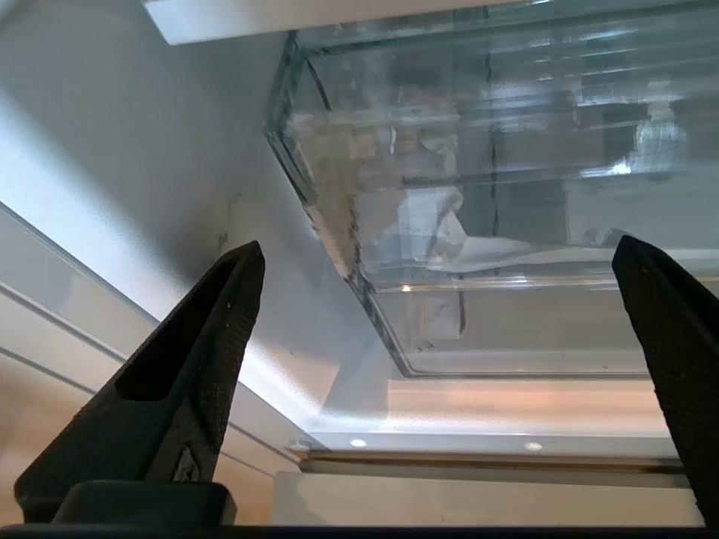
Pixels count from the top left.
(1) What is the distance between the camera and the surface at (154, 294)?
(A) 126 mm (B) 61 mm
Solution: A
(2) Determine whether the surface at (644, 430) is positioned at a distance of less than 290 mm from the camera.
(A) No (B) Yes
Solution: B
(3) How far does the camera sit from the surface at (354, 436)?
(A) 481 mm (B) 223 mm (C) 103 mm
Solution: B
